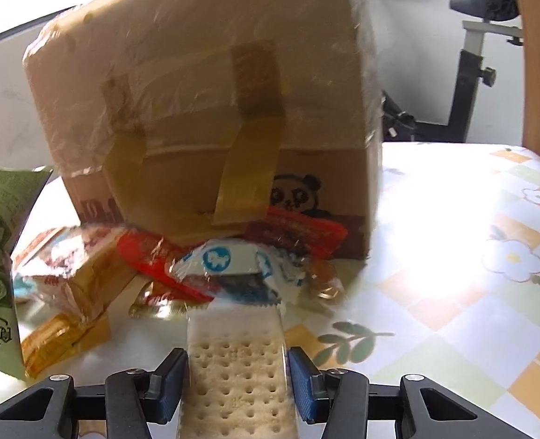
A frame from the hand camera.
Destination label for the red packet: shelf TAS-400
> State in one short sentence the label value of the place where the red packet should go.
The red packet should go to shelf TAS-400.
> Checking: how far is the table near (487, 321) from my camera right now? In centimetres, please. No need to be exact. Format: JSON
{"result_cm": 18}
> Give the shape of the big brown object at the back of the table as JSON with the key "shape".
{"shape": "box-shaped"}
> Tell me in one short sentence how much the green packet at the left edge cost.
I can't tell the green packet's price from the photo.
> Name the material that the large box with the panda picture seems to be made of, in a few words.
Brown cardboard
